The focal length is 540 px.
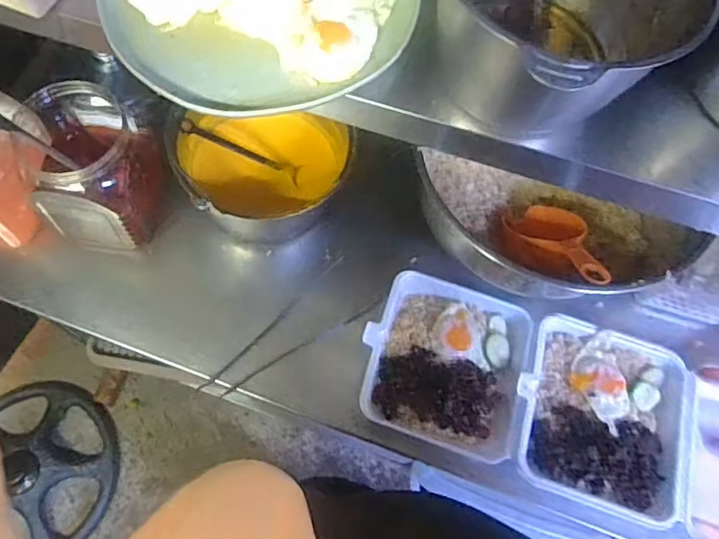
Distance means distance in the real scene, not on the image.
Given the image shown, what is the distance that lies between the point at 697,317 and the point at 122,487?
48.07 inches

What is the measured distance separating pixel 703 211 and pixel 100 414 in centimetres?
132.8

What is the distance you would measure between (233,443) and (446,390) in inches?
35.87

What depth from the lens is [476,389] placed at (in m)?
0.62

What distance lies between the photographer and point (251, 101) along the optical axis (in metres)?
0.41

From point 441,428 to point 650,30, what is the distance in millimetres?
423

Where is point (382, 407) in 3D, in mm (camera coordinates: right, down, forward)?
(19, 150, 614)

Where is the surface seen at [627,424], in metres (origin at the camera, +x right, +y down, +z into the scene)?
(0.283, 0.166, 0.645)

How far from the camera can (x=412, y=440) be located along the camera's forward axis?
61.5 cm

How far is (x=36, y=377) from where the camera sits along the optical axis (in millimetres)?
1286

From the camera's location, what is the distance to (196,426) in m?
1.36

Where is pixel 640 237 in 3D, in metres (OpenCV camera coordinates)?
(0.316, -0.040, 0.671)

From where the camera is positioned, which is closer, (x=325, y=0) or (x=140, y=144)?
(x=325, y=0)

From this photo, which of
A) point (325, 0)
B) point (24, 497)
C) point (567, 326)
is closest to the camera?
point (325, 0)

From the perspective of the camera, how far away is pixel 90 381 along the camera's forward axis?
4.384 ft

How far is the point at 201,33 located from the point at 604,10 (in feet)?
1.05

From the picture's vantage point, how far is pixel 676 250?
0.64 meters

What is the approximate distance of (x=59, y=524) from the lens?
120.5 cm

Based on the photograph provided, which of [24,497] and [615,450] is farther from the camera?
[24,497]

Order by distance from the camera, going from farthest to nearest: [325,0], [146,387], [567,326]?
1. [146,387]
2. [567,326]
3. [325,0]

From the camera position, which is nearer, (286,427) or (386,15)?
(386,15)

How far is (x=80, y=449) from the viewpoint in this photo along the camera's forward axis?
1.28 metres

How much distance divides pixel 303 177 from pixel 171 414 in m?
0.91
